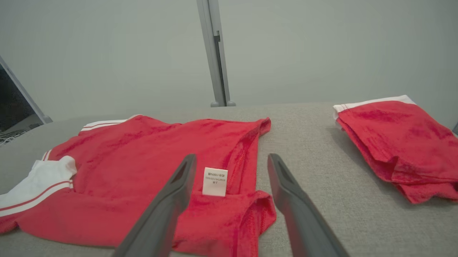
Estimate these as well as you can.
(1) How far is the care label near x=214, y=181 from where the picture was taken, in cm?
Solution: Roughly 19.2 cm
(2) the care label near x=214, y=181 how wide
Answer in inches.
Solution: Roughly 1.0 in
